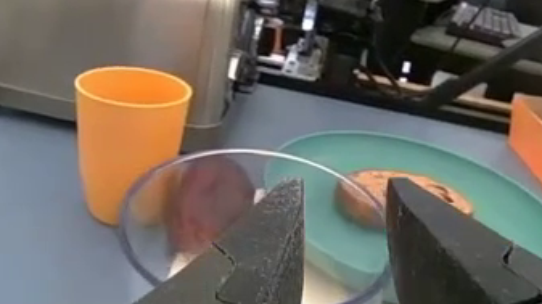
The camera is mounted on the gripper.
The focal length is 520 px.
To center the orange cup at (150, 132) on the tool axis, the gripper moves 120 millimetres to the left and 80 millimetres down.
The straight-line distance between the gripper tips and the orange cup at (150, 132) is 274 millimetres.
